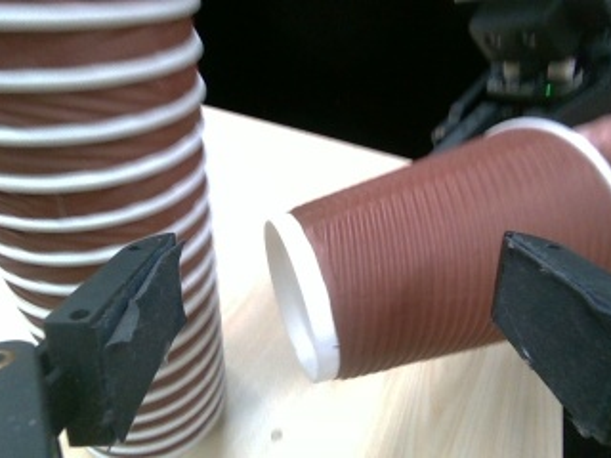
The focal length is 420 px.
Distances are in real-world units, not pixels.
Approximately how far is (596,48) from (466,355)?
206mm

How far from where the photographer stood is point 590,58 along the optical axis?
19.2 centimetres

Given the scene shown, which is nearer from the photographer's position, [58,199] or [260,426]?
[58,199]

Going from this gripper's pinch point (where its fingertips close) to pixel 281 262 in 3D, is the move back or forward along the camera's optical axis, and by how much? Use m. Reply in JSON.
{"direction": "forward", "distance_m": 0.038}

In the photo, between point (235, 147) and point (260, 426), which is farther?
point (235, 147)

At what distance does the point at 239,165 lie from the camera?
50.6cm

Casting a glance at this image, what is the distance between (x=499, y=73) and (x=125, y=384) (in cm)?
23.8

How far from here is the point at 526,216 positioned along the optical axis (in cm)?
13.2

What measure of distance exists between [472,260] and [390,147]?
0.598 m

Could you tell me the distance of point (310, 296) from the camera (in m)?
0.125

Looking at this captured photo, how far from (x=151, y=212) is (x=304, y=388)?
17.8 centimetres

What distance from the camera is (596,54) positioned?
19.2 cm

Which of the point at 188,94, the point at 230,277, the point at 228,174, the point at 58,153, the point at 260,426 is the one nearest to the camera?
the point at 58,153

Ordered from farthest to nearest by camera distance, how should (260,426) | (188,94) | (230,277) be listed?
(230,277) → (260,426) → (188,94)

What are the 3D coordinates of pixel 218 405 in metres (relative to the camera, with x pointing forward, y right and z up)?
(0.245, -0.052, -0.105)

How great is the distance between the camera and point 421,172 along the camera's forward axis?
144mm

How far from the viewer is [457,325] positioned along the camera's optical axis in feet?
0.449

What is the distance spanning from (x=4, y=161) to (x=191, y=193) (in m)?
0.057

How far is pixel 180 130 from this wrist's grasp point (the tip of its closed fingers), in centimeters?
6.7

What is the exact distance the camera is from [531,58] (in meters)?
0.203

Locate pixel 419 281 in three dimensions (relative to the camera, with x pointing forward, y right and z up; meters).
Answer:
(0.128, 0.035, -0.016)

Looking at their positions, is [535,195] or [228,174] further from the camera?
[228,174]

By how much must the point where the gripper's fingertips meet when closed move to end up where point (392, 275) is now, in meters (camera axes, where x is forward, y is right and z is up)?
(0.013, 0.019, -0.007)

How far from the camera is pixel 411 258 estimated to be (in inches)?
5.04

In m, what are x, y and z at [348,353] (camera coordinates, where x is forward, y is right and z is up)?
(0.131, 0.014, -0.040)

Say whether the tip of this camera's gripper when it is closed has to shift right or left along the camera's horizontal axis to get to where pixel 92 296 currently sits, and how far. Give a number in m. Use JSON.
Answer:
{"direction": "left", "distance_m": 0.045}

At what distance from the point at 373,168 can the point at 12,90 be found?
45.1 cm
